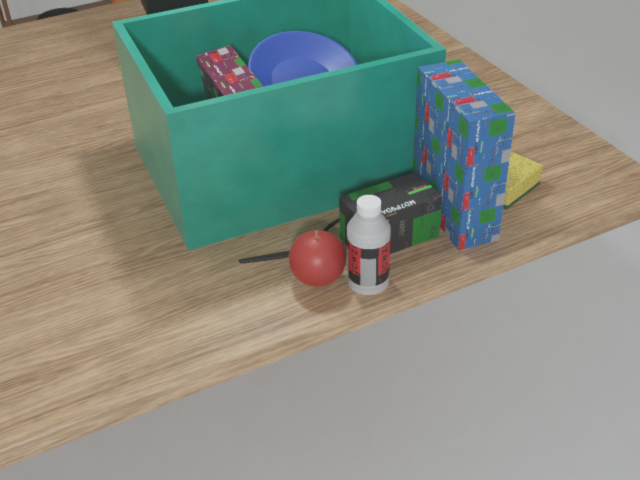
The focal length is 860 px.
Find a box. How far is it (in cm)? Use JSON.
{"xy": [402, 210], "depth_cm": 115.8}
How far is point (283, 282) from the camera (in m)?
1.157
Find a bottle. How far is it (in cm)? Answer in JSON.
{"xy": [368, 248], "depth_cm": 108.3}
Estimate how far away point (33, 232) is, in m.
1.257
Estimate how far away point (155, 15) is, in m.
1.306
